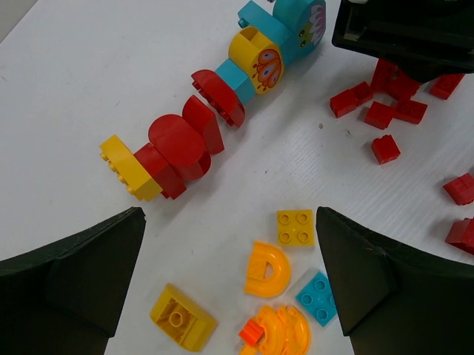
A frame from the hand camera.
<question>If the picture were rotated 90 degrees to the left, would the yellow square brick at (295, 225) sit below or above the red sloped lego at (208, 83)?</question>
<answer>above</answer>
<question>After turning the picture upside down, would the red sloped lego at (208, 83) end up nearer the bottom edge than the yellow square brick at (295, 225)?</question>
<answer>yes</answer>
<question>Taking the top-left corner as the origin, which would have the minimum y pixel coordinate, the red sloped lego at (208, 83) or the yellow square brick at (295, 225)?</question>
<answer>the red sloped lego</answer>
